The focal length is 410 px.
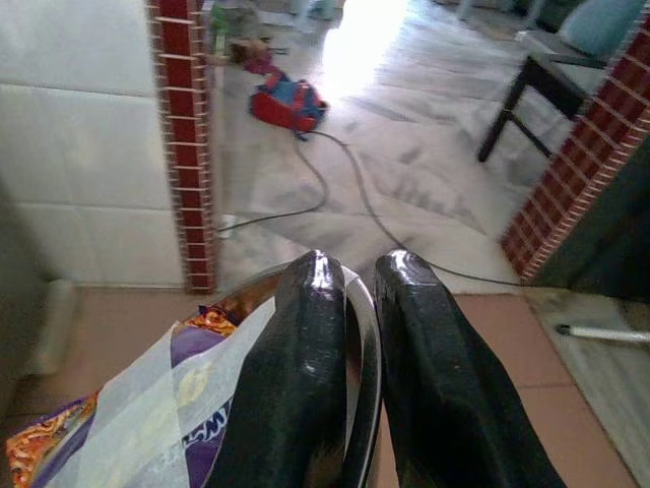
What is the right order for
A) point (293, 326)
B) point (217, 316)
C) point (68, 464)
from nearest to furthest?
point (293, 326), point (68, 464), point (217, 316)

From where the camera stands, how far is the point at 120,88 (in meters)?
0.627

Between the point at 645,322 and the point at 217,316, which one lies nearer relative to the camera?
the point at 217,316

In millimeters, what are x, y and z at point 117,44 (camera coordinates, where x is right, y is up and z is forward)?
(-300, 282, 583)

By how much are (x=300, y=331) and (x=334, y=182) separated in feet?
4.267

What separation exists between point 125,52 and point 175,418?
62.0 centimetres

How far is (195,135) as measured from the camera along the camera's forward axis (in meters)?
0.692

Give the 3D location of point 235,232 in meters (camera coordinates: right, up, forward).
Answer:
(-0.247, 0.024, 1.113)

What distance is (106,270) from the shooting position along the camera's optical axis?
902 mm

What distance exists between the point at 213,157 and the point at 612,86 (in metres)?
0.853

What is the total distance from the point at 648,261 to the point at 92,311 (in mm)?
1372

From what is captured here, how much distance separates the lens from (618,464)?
852 mm

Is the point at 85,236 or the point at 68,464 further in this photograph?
the point at 85,236

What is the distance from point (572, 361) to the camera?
995mm

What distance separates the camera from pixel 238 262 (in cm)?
104.3

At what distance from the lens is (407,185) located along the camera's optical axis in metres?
1.399

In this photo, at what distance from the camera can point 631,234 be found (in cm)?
100.2
